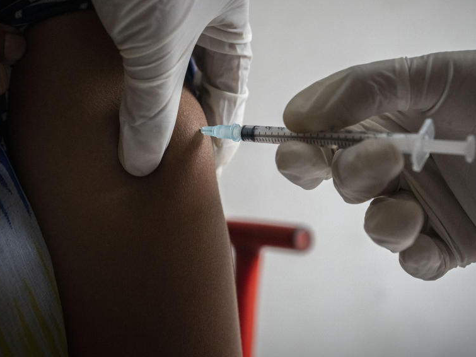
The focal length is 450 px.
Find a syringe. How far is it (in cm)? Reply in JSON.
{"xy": [352, 137], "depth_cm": 18.0}
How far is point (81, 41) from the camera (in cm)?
19.0
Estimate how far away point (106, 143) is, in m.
0.185
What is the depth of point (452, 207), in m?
0.214
